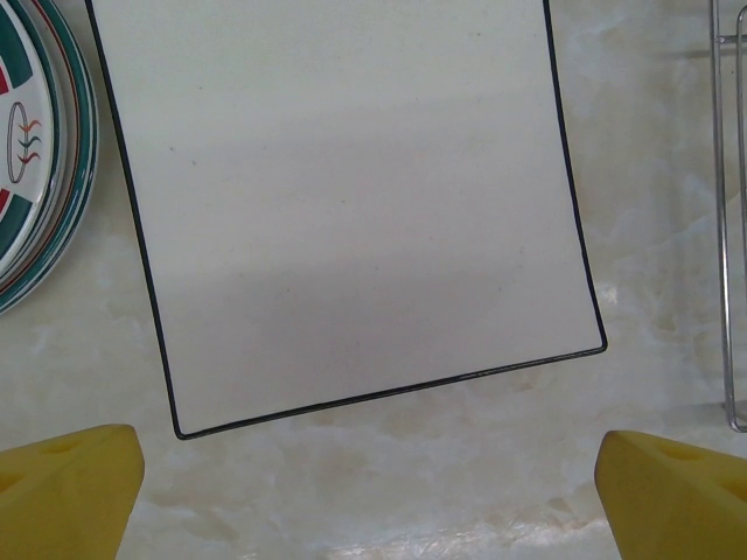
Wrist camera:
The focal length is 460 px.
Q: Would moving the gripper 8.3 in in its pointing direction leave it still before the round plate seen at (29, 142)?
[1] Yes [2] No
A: [2]
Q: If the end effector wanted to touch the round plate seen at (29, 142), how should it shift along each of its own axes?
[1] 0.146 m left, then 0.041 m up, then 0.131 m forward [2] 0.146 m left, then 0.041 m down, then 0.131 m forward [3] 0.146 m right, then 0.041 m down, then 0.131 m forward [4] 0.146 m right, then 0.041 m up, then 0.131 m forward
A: [1]
